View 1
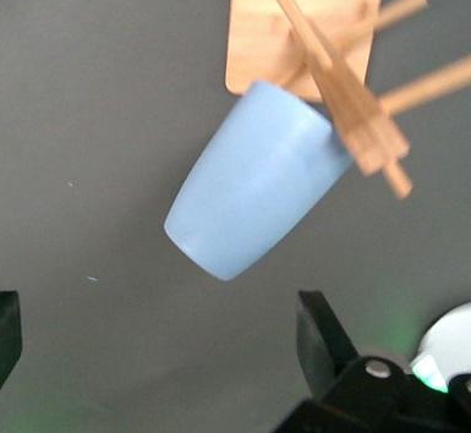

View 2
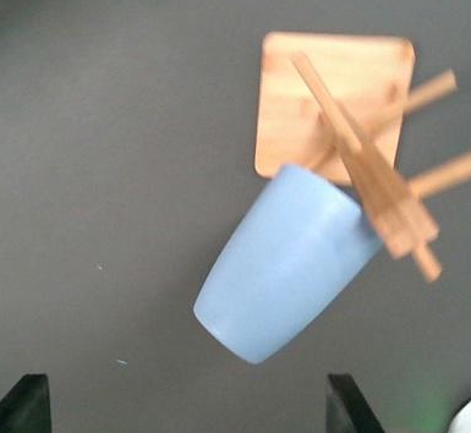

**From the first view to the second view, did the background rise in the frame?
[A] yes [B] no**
[B]

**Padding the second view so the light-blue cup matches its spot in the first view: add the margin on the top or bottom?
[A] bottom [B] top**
[A]

